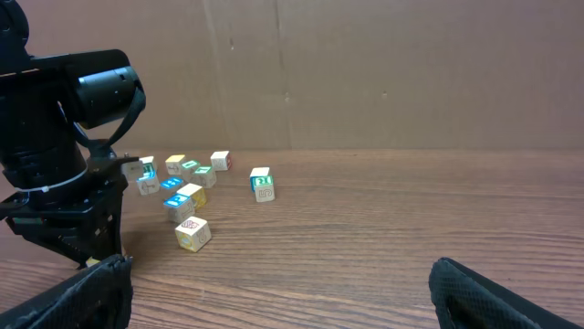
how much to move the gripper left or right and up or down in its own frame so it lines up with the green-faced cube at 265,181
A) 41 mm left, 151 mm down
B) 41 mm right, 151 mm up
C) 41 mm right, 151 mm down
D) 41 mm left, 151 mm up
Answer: A) 41 mm left, 151 mm down
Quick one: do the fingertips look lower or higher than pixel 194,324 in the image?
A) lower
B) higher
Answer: B) higher
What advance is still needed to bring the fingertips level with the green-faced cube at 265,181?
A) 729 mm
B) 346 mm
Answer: B) 346 mm
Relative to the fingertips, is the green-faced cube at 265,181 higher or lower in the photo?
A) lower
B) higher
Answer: B) higher
